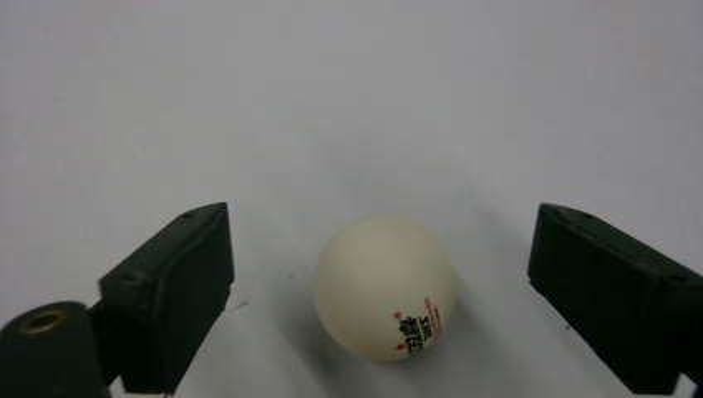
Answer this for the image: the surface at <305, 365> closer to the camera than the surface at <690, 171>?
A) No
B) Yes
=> B) Yes
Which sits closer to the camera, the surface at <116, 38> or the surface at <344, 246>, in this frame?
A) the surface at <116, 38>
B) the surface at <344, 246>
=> B) the surface at <344, 246>
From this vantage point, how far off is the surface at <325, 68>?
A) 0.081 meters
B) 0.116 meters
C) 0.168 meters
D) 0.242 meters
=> C) 0.168 meters
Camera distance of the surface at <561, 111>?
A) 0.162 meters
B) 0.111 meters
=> A) 0.162 meters
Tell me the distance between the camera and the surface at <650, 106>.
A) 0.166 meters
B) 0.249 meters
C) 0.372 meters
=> A) 0.166 meters
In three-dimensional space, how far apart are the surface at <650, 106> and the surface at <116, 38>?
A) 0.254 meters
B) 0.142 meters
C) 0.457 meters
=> A) 0.254 meters
